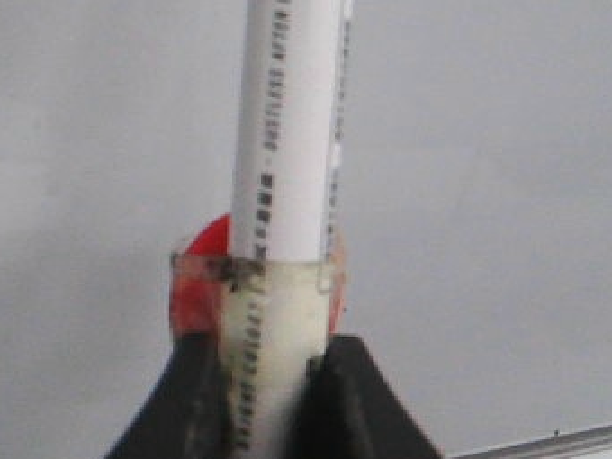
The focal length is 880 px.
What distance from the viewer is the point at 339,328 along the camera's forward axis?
227mm

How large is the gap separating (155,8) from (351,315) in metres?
0.096

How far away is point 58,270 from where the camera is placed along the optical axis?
18.7cm

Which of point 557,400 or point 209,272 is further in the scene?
point 557,400

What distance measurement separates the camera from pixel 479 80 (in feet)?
0.679

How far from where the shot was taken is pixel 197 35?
0.174 metres

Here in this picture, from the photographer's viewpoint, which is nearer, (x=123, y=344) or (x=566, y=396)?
(x=123, y=344)

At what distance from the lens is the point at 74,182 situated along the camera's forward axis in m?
0.179

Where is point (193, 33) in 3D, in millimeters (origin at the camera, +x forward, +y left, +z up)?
(173, 22, 39)

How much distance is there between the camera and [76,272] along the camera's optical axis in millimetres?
189

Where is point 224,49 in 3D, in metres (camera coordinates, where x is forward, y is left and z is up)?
(0.178, 0.017, 0.037)

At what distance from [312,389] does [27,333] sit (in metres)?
0.104

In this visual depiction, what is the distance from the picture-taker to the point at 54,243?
184 mm

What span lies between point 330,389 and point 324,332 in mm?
28

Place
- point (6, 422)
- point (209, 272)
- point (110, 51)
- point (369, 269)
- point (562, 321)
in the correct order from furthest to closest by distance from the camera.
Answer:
point (562, 321) → point (369, 269) → point (6, 422) → point (110, 51) → point (209, 272)

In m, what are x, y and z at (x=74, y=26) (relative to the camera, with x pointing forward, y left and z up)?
(0.163, 0.044, 0.038)

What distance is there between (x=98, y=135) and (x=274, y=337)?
73mm

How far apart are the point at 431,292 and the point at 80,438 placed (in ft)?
0.306

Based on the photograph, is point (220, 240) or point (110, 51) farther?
point (110, 51)

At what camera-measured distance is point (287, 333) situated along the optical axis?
123 mm

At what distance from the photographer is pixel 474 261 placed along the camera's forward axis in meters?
0.234

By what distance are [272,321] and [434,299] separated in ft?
0.391

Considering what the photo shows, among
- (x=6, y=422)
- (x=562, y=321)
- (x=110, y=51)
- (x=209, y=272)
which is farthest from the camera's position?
(x=562, y=321)
